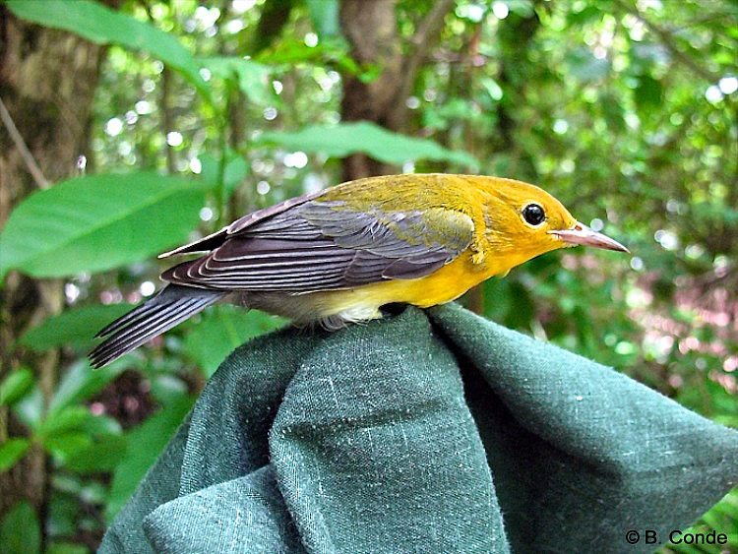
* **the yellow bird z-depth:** 0.232 m
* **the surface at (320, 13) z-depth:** 0.304 m
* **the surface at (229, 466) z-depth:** 0.206 m
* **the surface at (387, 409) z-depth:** 0.200 m
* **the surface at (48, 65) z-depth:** 0.332 m
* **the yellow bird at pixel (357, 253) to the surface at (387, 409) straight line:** 0.046 m
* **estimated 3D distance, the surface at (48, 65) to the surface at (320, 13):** 0.097 m
